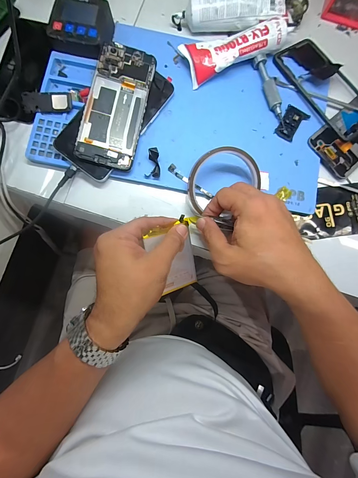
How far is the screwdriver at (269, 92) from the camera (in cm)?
32.7
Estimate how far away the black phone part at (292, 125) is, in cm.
32.8
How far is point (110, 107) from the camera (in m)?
0.30
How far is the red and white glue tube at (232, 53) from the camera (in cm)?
32.4
